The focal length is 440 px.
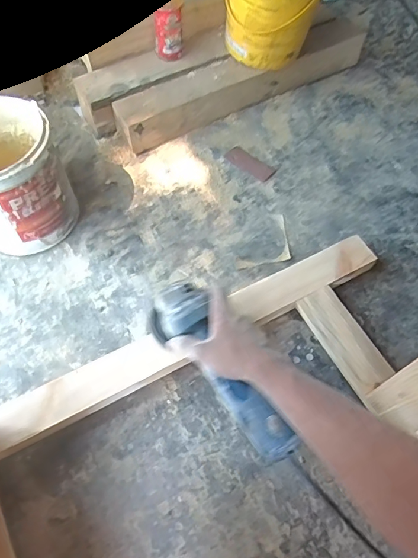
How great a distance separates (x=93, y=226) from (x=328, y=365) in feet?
1.535

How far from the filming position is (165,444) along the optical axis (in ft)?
2.061

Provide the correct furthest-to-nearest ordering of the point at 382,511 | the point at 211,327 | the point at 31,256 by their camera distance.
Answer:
1. the point at 31,256
2. the point at 211,327
3. the point at 382,511

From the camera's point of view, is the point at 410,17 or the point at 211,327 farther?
the point at 410,17

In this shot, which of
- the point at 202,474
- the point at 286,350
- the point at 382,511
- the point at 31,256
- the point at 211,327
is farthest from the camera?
the point at 31,256

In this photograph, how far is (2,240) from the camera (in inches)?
30.93

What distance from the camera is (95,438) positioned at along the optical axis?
62.5 centimetres

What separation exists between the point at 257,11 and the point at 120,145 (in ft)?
1.180

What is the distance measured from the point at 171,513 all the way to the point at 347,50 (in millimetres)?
1006

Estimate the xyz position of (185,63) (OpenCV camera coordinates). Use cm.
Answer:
(-4.8, -44.5, 90.4)

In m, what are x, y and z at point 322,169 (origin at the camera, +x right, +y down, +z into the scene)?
(0.227, -0.219, 0.873)

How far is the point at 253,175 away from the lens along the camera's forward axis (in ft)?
2.850

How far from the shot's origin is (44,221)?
72.9 centimetres

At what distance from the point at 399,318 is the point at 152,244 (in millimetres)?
443

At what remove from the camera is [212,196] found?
848 millimetres

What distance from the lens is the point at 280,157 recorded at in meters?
0.898

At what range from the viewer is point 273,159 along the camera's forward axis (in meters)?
0.894

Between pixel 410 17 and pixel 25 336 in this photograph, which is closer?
pixel 25 336

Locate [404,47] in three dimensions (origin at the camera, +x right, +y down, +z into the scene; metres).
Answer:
(0.486, -0.577, 1.092)

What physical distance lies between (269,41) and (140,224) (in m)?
0.432

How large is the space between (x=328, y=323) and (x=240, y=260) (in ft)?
0.625

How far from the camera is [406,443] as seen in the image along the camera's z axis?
0.355 meters

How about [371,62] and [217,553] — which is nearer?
[217,553]
